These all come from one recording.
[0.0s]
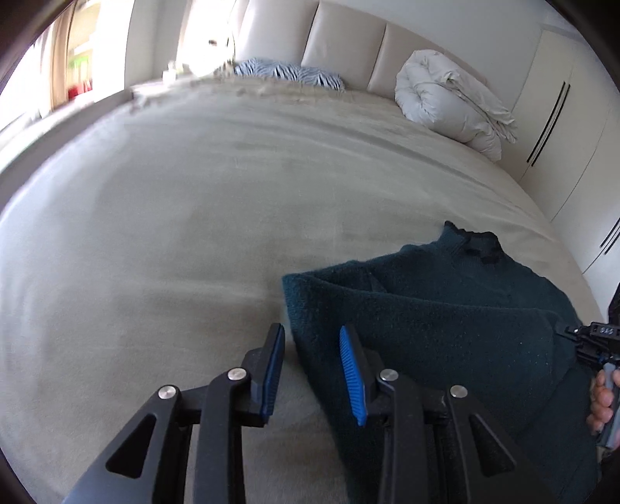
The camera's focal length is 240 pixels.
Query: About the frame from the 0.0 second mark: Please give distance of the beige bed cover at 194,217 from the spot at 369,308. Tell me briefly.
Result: My estimate is 15.0 cm.
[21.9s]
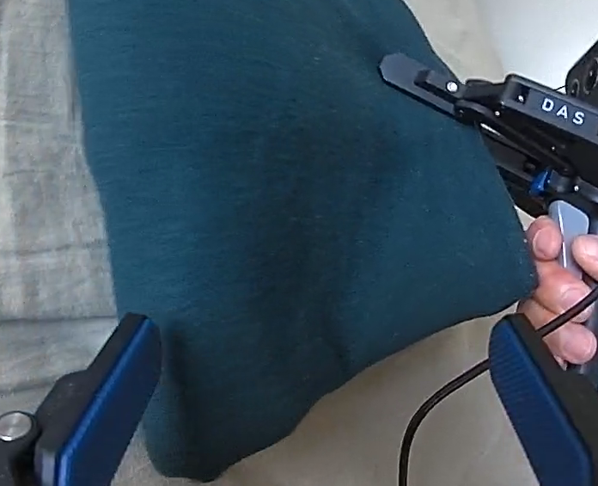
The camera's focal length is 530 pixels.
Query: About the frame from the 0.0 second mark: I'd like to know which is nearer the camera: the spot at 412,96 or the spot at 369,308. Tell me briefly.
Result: Going with the spot at 369,308.
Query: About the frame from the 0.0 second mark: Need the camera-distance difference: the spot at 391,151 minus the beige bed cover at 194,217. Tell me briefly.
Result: 25.9 cm, approximately.
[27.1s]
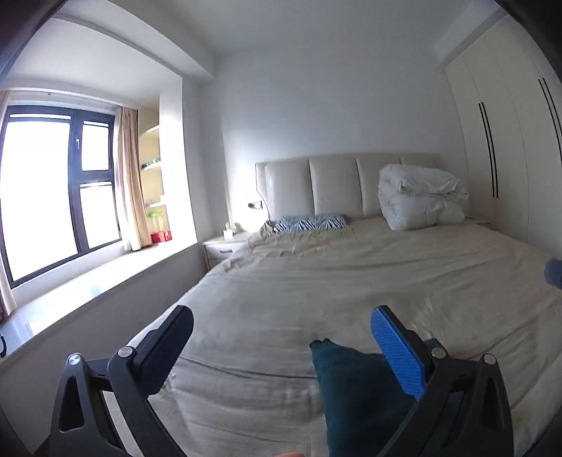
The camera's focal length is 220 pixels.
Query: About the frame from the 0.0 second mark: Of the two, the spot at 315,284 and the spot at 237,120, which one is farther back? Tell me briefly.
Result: The spot at 237,120, it's more distant.
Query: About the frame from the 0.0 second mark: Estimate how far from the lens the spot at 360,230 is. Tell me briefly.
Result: Maybe 21.8 cm.
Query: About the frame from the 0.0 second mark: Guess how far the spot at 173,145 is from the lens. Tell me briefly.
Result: It's about 26.1 cm away.
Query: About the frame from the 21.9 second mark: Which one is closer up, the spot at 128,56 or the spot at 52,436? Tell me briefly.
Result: The spot at 52,436 is the nearer one.
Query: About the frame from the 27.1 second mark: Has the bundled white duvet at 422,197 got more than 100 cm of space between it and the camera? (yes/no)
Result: yes
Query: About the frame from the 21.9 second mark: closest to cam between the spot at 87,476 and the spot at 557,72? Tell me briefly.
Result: Going with the spot at 87,476.
